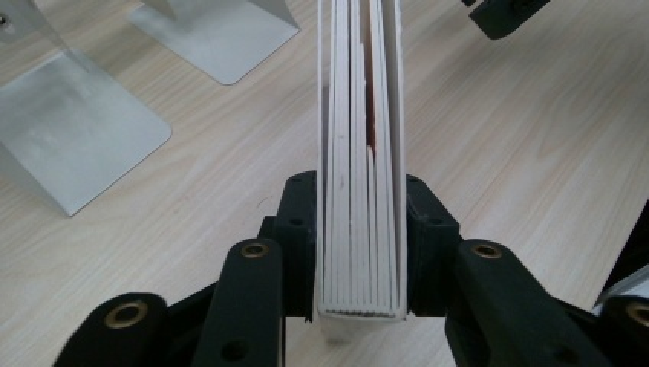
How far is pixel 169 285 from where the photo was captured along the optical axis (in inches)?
7.38

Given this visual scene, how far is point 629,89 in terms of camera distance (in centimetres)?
25.3

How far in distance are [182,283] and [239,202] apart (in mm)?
57

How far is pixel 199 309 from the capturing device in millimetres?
68

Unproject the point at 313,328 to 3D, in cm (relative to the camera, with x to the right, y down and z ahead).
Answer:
(-0.6, 7.8, 17.8)

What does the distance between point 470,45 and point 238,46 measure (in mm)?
193

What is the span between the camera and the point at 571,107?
245 millimetres

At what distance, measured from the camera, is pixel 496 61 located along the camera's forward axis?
0.874ft

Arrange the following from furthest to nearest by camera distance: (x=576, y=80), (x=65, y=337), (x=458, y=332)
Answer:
(x=576, y=80), (x=65, y=337), (x=458, y=332)

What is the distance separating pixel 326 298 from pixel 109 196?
19.3 centimetres

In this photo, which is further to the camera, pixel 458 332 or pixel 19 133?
pixel 19 133

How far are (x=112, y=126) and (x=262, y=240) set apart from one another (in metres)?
0.218

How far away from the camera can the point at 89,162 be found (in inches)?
8.78

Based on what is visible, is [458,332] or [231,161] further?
[231,161]

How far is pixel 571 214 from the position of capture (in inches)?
8.16

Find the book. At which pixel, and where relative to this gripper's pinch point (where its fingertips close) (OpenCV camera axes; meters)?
(360, 161), offset (0.000, -0.013, -0.027)

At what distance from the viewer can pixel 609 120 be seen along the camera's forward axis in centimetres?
24.0

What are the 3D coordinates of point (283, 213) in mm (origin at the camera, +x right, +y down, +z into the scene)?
(-11, 8, 86)
